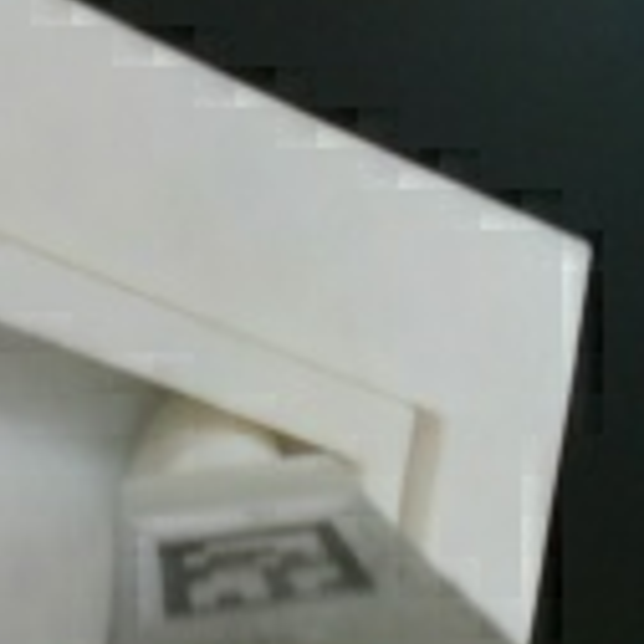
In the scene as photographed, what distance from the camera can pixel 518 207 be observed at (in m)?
0.16

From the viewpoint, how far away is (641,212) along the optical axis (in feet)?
0.55

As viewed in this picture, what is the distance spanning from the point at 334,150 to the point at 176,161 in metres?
0.02

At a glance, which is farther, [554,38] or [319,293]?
[554,38]

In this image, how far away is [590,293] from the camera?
16.7 centimetres

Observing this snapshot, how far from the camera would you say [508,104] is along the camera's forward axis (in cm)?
16.0

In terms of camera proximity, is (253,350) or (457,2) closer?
(253,350)

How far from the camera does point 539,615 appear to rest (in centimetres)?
17.1

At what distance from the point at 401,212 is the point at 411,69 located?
3.3cm

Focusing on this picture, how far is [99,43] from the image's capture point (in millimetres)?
113

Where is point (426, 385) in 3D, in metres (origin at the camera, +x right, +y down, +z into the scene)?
(0.017, 0.006, 0.131)

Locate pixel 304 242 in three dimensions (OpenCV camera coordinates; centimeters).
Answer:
(-0.3, -0.7, 12.3)

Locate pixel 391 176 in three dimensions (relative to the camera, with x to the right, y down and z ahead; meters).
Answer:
(0.010, -0.013, 0.126)

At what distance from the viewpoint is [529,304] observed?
0.13 m

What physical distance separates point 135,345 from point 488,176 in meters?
0.07

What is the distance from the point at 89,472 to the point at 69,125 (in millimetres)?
45

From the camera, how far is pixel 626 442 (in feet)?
0.57

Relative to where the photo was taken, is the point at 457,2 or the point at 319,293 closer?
the point at 319,293

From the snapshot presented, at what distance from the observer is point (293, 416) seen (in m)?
0.13

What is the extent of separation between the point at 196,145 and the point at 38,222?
2.4cm
